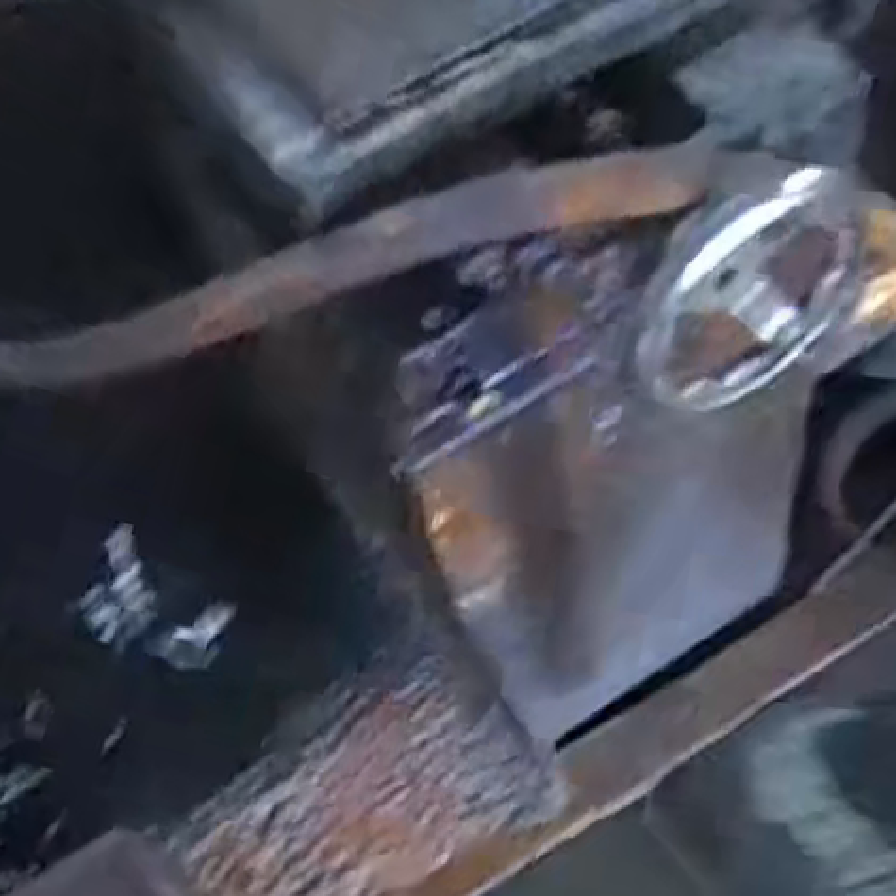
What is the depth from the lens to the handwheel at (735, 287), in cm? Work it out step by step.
Edge pixels: (634, 368), (861, 200)
Physical size across the line of sight ~ 11.2 cm
Apparent size = sqrt((861 - 634)**2 + (368 - 200)**2) = 282 px
Focal length ~ 1300 px
Depth = focal length * physical size / apparent size = 1300 * 11.2 / 282 = 51.6 cm
